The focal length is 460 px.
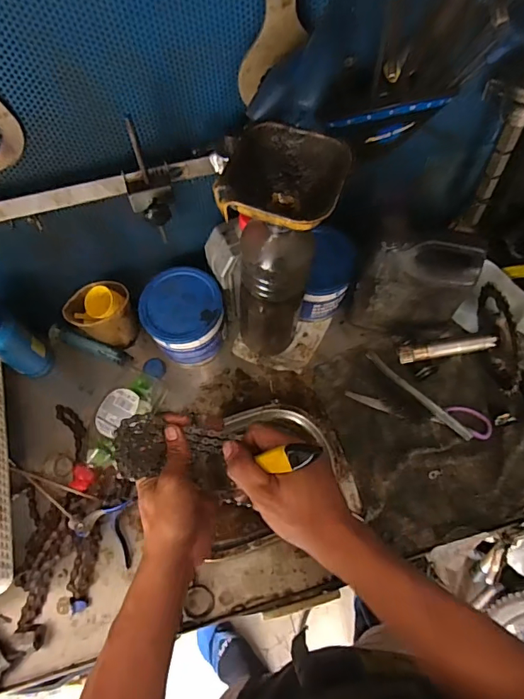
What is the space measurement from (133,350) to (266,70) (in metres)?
0.402

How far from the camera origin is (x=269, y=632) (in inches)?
48.31

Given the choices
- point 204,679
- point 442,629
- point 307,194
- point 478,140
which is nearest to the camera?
point 442,629

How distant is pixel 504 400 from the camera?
0.595m

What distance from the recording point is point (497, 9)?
0.815 feet

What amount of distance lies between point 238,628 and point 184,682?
0.176 meters

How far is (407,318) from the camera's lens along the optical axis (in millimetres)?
611

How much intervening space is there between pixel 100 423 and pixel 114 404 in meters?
0.028

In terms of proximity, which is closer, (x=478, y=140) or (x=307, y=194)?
(x=307, y=194)

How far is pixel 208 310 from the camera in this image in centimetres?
56.9

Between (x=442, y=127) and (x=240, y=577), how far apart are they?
570 millimetres

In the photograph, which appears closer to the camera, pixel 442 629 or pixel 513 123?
pixel 442 629

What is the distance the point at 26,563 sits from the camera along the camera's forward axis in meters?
0.538

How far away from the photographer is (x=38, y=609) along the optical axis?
525 mm

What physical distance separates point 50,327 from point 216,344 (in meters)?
0.233

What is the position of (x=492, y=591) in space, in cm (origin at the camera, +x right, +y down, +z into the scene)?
(55.2, 57.9, 109.7)

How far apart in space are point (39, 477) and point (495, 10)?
644mm

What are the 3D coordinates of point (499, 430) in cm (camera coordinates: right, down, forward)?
(30.3, 10.3, 58.4)

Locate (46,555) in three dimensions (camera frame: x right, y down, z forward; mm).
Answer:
(-255, 244, 543)

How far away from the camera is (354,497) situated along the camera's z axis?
565mm

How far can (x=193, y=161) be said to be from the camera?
0.459 m

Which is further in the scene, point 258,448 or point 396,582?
point 258,448

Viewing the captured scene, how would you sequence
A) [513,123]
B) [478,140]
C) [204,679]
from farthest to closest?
[204,679]
[478,140]
[513,123]
